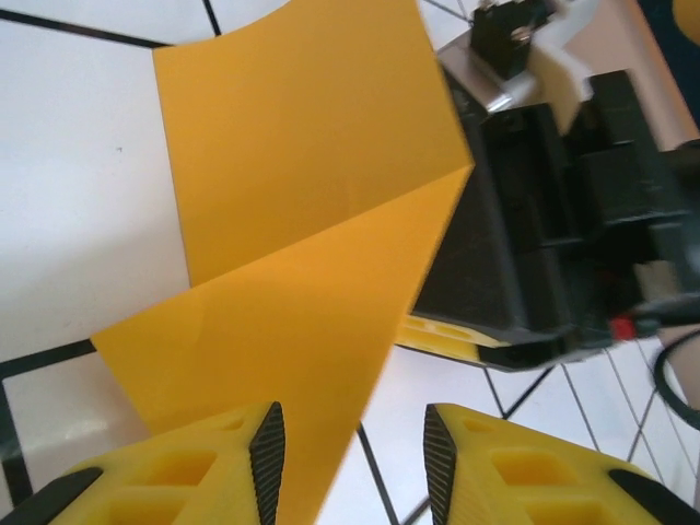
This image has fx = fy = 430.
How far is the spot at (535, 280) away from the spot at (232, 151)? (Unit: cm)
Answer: roughly 10.6 cm
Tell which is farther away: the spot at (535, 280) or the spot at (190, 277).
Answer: the spot at (190, 277)
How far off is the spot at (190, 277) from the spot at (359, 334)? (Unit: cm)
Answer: roughly 6.0 cm
